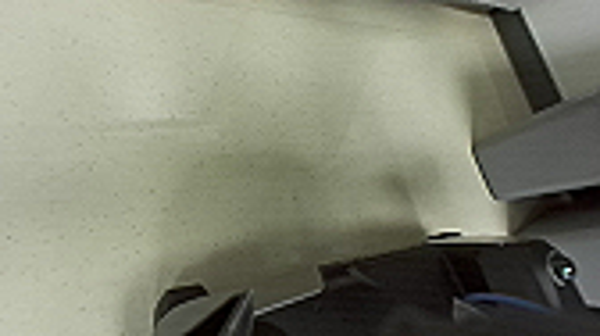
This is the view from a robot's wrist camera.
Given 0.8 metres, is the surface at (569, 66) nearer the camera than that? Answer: No
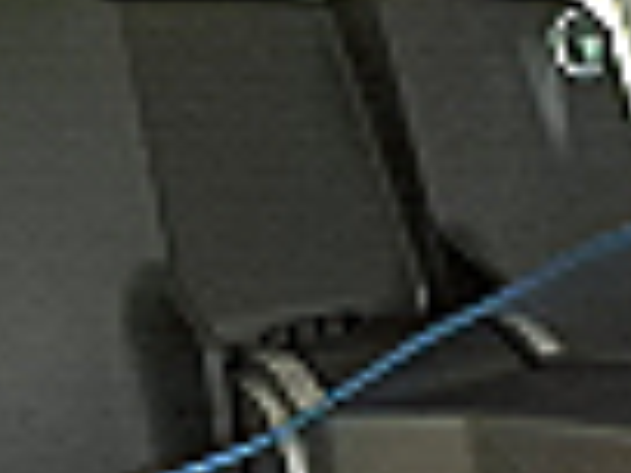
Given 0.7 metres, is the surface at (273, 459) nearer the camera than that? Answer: Yes
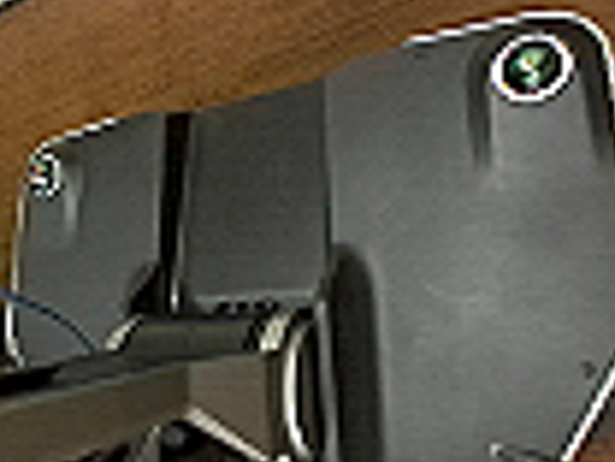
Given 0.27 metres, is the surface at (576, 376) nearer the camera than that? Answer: No
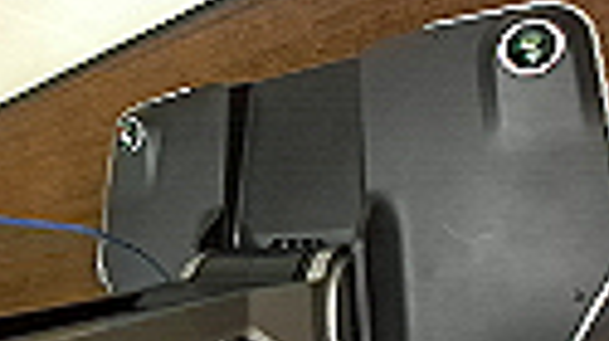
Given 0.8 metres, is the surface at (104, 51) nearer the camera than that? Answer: No
